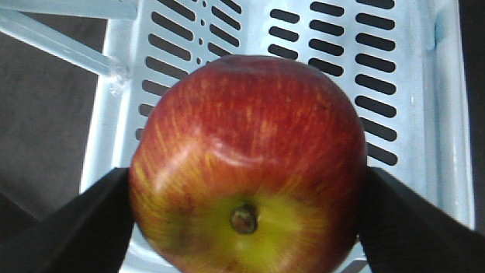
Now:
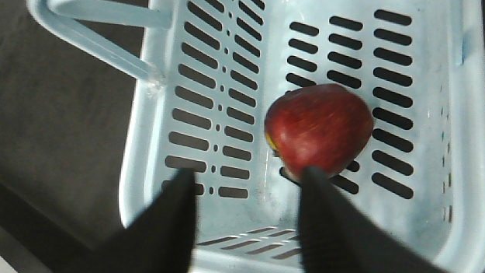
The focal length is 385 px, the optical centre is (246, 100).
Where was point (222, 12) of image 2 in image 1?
[195, 0]
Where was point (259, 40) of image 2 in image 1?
[238, 29]
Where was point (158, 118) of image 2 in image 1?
[123, 115]
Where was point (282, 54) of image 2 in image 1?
[262, 43]
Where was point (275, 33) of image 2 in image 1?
[255, 21]
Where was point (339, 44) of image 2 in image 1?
[320, 31]
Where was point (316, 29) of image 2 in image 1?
[297, 16]
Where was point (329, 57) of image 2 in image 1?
[310, 45]
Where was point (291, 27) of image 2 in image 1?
[271, 15]
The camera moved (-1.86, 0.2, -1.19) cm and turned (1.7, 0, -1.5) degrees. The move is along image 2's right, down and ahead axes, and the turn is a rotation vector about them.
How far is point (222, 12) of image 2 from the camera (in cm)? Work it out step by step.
Match in image 1: (195, 0)
Lens distortion: small
With the camera's turn undone = (195, 0) rotated by (-1.7, 0, 1.5) degrees = (198, 11)
Disparity in x = 198 − 222 = -24 px
Pixels from centre = 198 − 246 = -48 px
Depth = (focal length × move right − pixels from centre × move ahead) / disparity = (385 × (-1.86) − (-48) × (-1.19)) / (-24) = (-716.1 − 57.12) / (-24) = -773.22 / (-24) = 32.2 cm
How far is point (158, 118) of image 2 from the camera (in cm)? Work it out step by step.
Match in image 1: (123, 115)
Lens distortion: small
With the camera's turn undone = (123, 115) rotated by (-1.7, 0, 1.5) degrees = (122, 123)
Disparity in x = 122 − 158 = -36 px
Pixels from centre = 122 − 246 = -124 px
Depth = (focal length × move right − pixels from centre × move ahead) / disparity = (385 × (-1.86) − (-124) × (-1.19)) / (-36) = (-716.1 − 147.56) / (-36) = -863.66 / (-36) = 24.0 cm
